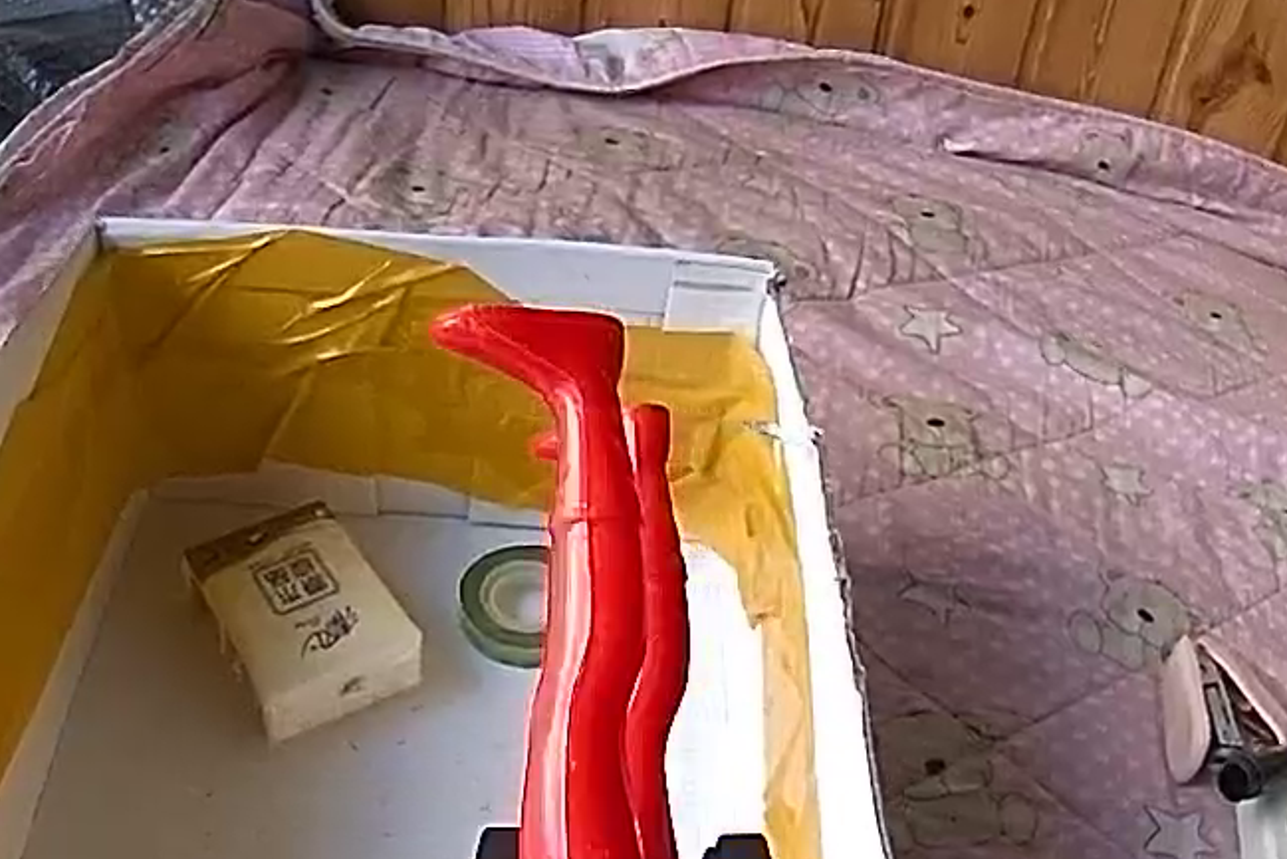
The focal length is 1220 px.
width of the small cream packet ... 5.4 cm
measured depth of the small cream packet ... 37.6 cm
